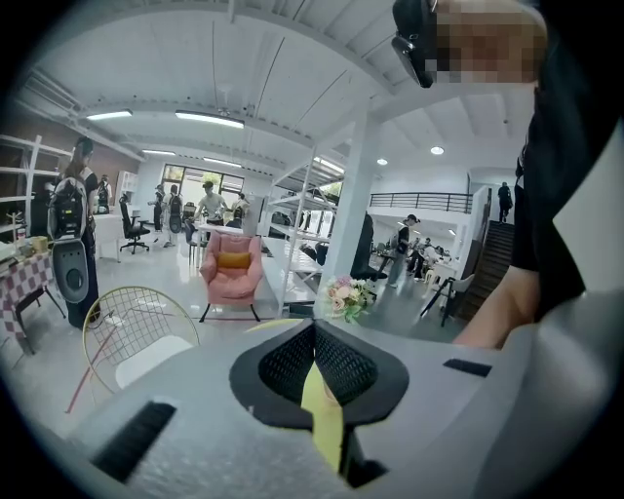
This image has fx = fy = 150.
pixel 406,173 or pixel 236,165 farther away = pixel 406,173
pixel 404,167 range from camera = 651cm
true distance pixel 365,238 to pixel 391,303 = 137cm
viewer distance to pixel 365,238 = 170cm
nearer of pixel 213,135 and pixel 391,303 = pixel 391,303
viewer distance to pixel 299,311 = 167cm
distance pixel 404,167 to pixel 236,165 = 789cm
